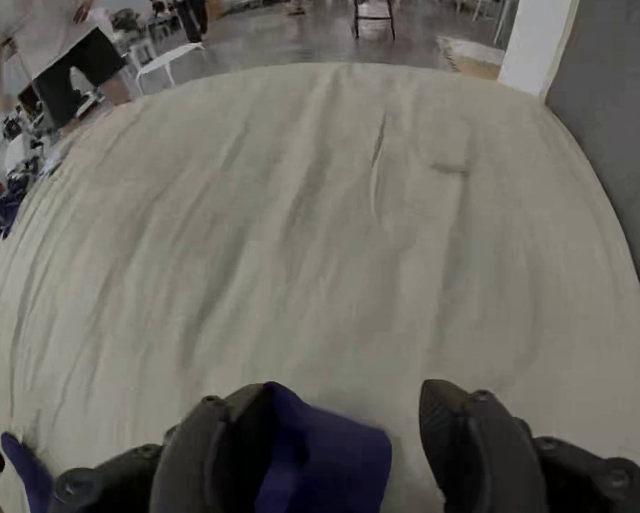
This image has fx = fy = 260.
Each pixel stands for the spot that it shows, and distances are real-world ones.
* **Distance (the spot at (163,329), the spot at (460,54)):** 2611 millimetres
* **nearer the camera, the spot at (181,92) or the spot at (234,114):** the spot at (234,114)
* **sensor-to-spot at (190,349) distance:** 181 millimetres
* **the spot at (404,181) camera depth:** 238 millimetres
* **farther object (the spot at (460,54) | the spot at (229,260)):** the spot at (460,54)
* **the spot at (163,329) z distance from camera:** 192 millimetres
* **Euclidean distance the spot at (229,260) to the spot at (234,114):** 256 millimetres
* **measured distance the spot at (190,349) to the spot at (181,92):** 546 millimetres
